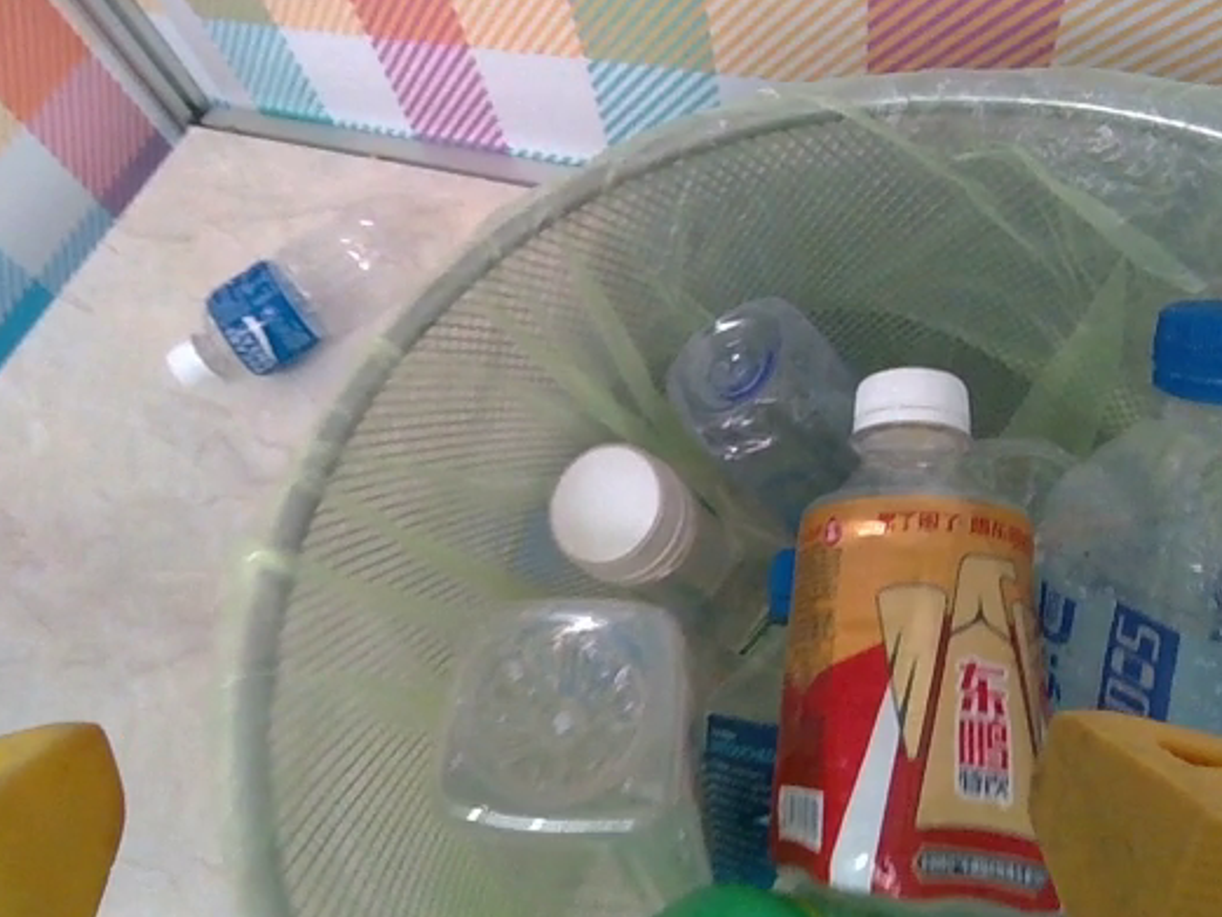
- nearest pick (the white cap, the red-labelled bottle): red-labelled bottle
- width (the white cap) (inches): 1.8
